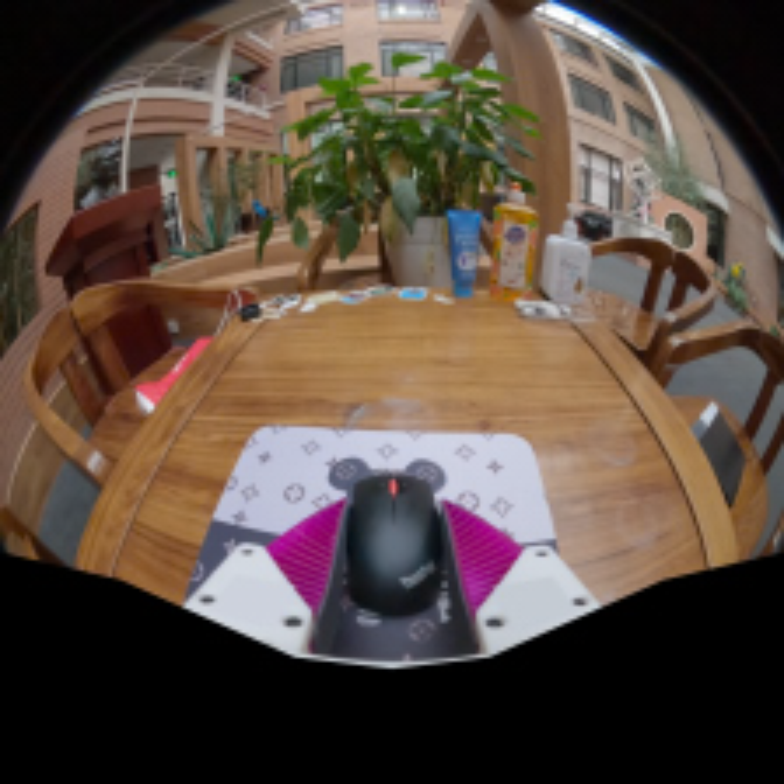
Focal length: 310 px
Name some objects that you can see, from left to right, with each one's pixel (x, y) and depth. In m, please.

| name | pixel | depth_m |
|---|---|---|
| green potted plant | [243, 176] | 4.446 |
| white patterned mouse pad | [281, 474] | 0.235 |
| blue tube | [463, 225] | 0.456 |
| white pump bottle | [565, 257] | 0.458 |

